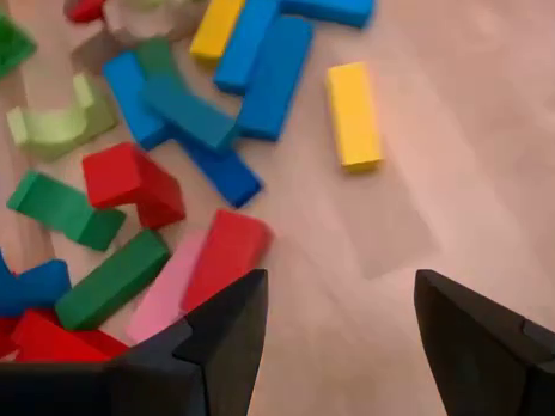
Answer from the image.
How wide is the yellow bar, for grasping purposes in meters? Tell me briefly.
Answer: Roughly 0.027 m.
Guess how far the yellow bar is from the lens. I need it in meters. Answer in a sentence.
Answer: I'd say 0.246 m.
